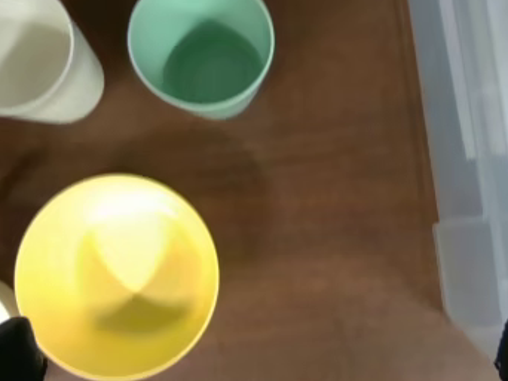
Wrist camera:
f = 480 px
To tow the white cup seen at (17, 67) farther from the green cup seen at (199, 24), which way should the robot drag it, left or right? Left.
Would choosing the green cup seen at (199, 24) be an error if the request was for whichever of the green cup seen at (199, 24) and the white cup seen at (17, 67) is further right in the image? No.
